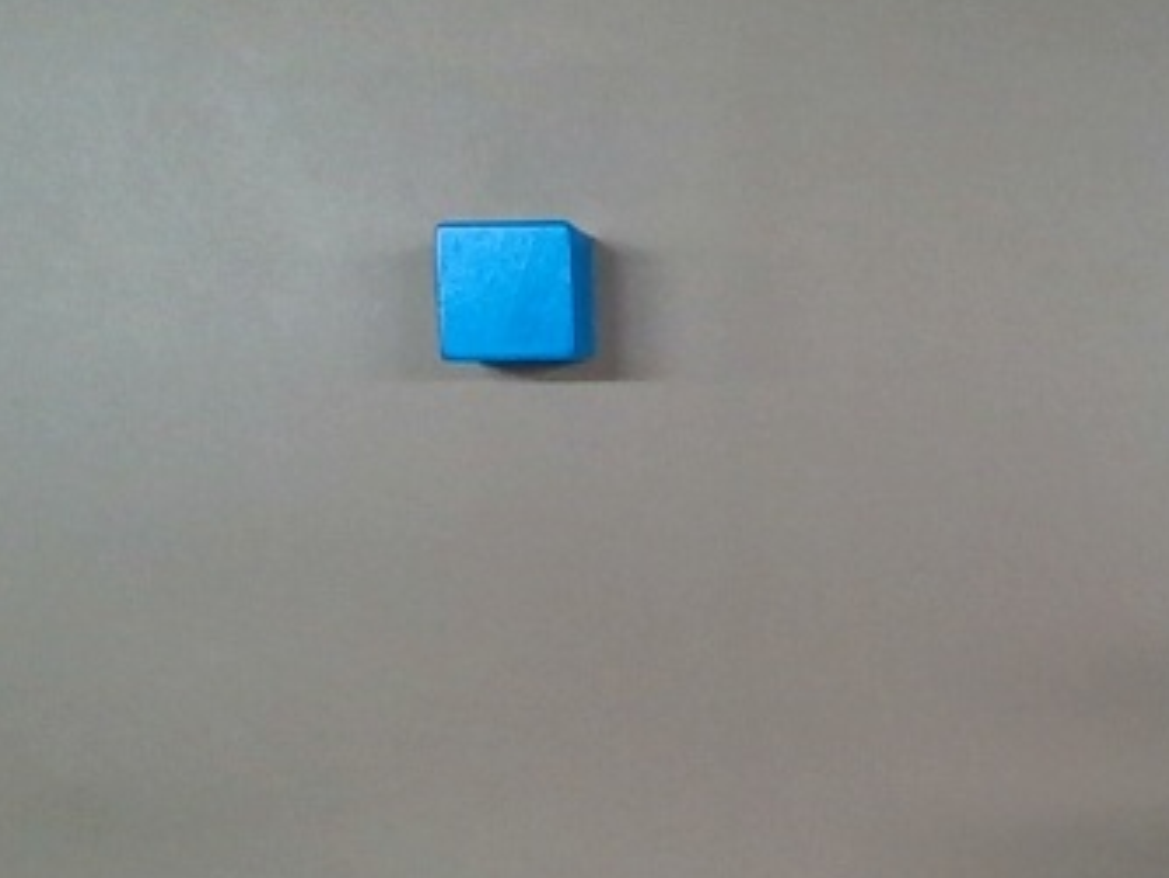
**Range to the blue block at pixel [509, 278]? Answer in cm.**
48.5 centimeters

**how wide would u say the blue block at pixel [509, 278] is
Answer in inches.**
2.1 inches

